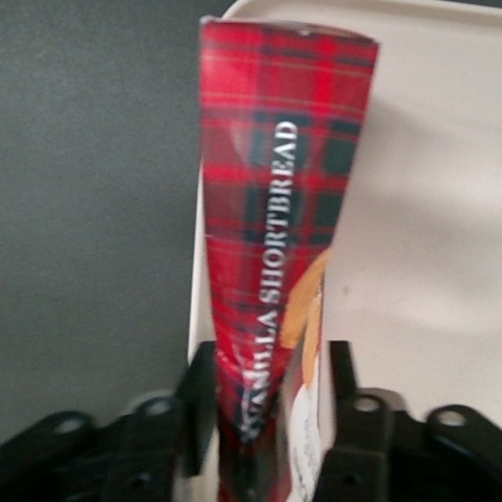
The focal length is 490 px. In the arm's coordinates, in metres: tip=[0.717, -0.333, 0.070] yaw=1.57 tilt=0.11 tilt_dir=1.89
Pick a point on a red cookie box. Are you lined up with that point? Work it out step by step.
Red cookie box: pixel (278, 237)
Where the gripper would land: (269, 362)
Error right in the picture ≈ 0.001 m
Error up in the picture ≈ 0.053 m
Picture right, in the arm's axes = (cos(yaw), sin(yaw)) = (cos(1.57), sin(1.57)) = (0.001, 1.000)
Picture up, in the arm's axes = (-sin(yaw), cos(yaw)) = (-1.000, 0.001)
Move = error right × picture right + error up × picture up = 0.001 × (0.001, 1.000) + 0.053 × (-1.000, 0.001) = (-0.053, 0.001) m
New position = tip + move = (0.717, -0.333) + (-0.053, 0.001) = (0.664, -0.332) m
Distance to move = √((-0.053)² + 0.001²) = 0.053 m
Lined up (within 0.02 m)? 0.053 ≥ 0.02, so no
